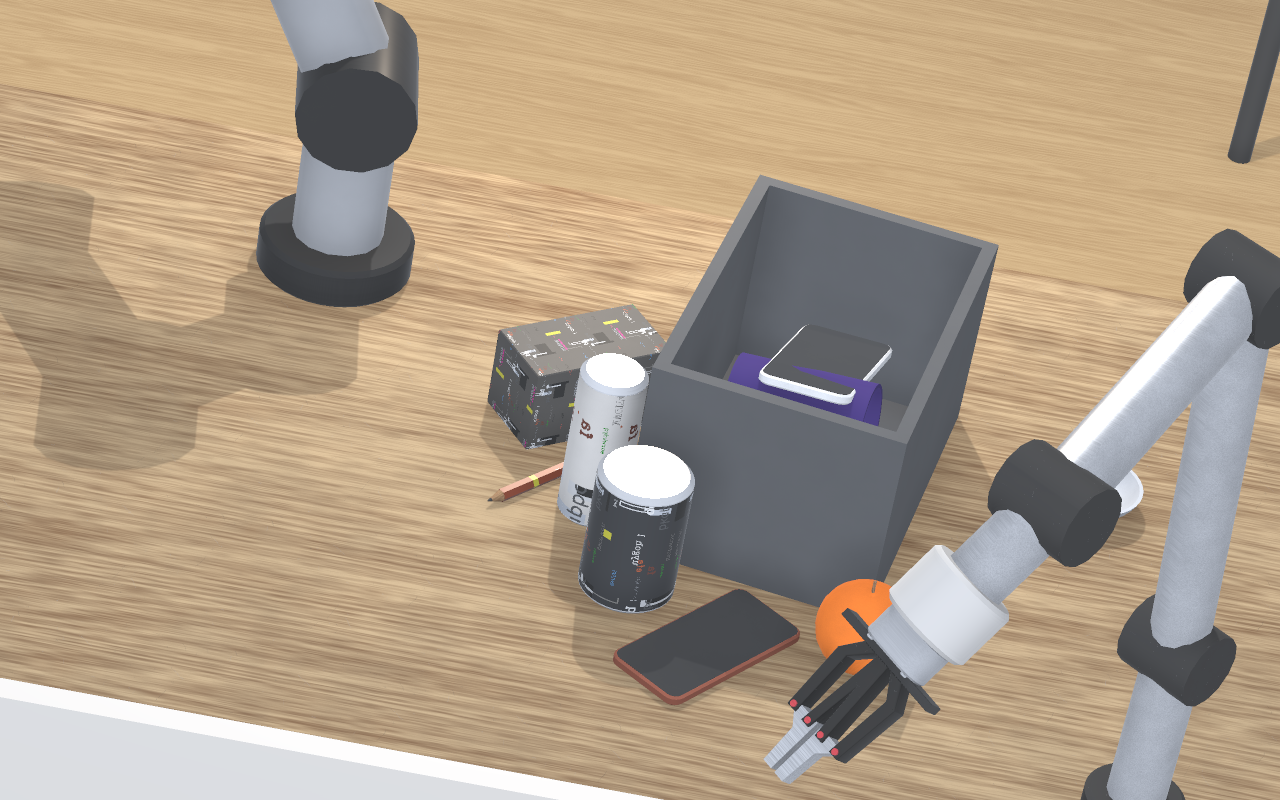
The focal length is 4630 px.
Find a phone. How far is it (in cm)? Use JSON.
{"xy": [826, 358], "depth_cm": 364.0}
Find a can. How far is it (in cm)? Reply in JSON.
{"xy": [636, 529], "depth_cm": 344.9}
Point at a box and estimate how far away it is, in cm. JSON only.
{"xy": [555, 364], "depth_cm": 362.5}
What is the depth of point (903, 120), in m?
5.481
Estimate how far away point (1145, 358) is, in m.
2.993
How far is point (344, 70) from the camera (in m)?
3.646
